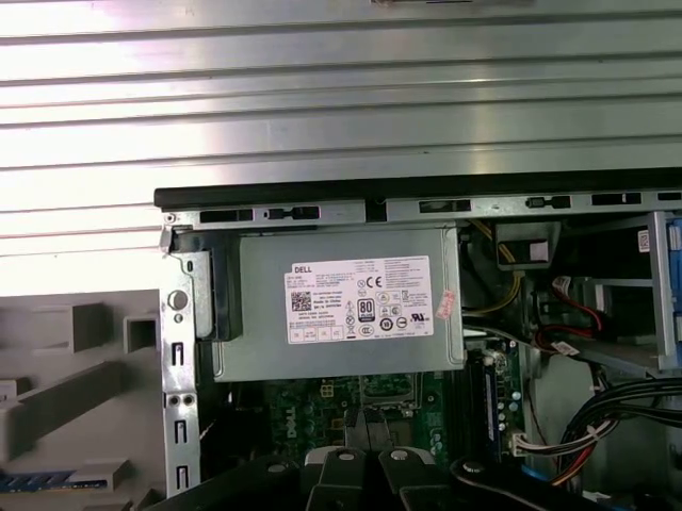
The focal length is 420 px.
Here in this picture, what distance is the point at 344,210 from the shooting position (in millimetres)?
215

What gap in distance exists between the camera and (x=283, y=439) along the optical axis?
361 millimetres

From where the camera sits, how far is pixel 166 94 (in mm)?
385

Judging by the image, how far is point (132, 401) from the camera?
0.37 metres

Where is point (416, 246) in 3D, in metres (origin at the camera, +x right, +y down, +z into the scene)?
(0.040, -0.008, 0.225)

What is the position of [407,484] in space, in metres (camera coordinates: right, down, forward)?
(0.015, 0.051, 0.096)

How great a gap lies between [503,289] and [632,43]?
0.27 m

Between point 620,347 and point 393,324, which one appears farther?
point 620,347

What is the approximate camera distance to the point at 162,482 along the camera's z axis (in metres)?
0.37

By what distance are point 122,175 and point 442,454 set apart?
378 mm

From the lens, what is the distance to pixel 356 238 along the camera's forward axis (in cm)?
22.4

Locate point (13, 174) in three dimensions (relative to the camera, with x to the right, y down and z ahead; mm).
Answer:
(-299, -79, 379)

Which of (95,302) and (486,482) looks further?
(95,302)

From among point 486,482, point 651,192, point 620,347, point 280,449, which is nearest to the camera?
point 486,482

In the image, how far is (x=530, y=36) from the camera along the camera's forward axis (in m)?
0.40

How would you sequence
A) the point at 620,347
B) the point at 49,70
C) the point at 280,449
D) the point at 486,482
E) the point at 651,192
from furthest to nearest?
the point at 49,70 > the point at 280,449 > the point at 620,347 > the point at 651,192 > the point at 486,482

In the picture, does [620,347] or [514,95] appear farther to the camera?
[514,95]

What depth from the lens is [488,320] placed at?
14.52 inches

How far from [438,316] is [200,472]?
0.14 meters

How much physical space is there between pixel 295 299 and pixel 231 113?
0.24 m

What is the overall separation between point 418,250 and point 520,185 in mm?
62

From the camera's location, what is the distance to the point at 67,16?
0.38m

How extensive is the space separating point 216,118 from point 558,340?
1.119 feet
